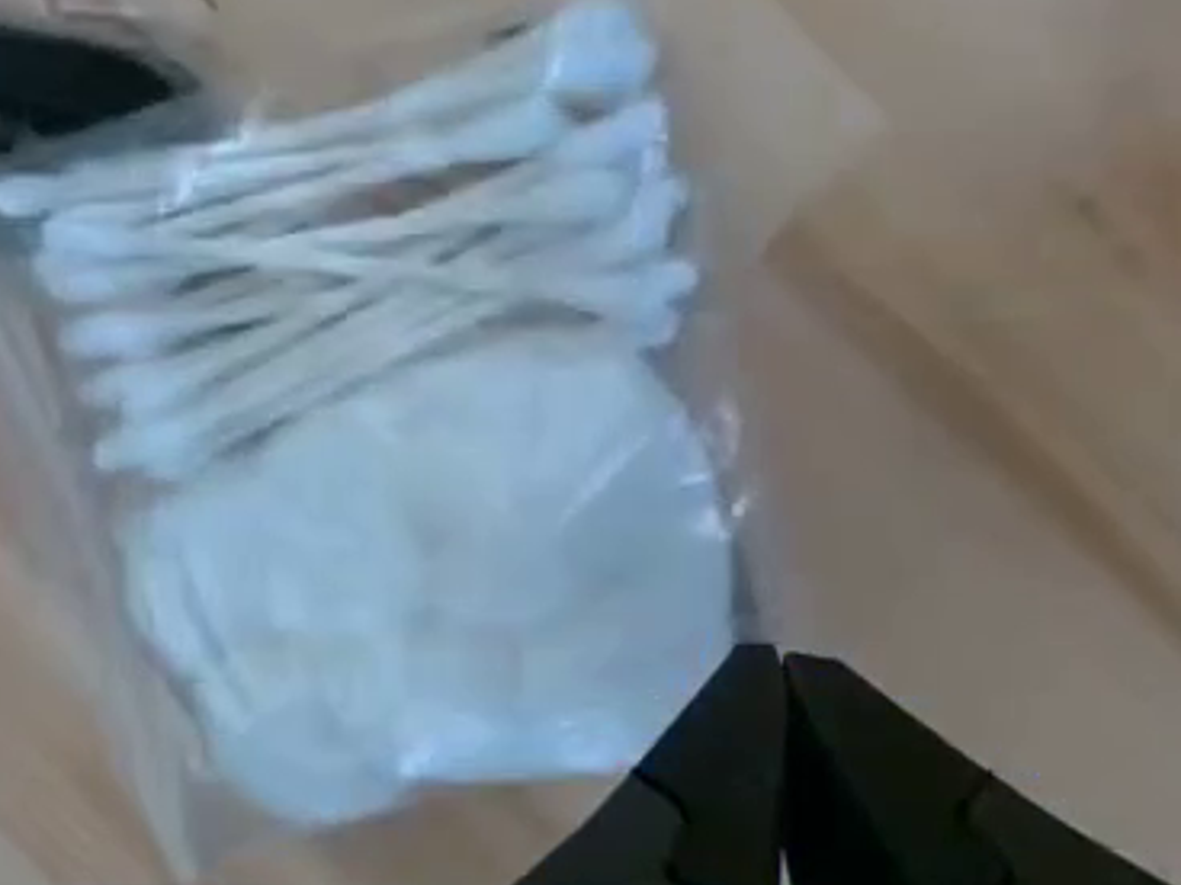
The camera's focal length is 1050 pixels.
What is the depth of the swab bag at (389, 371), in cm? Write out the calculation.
True size ≈ 8.8 cm
Endpoints: (311, 117), (515, 779)
Size in pixels = √((515 − 311)² + (779 − 117)²) = 693 px
Depth = focal length × true size / size in pixels = 1050 × 8.8 / 693 = 13.3 cm
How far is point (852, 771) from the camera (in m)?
0.076
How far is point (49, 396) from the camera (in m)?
0.147
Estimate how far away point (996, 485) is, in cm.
11.8
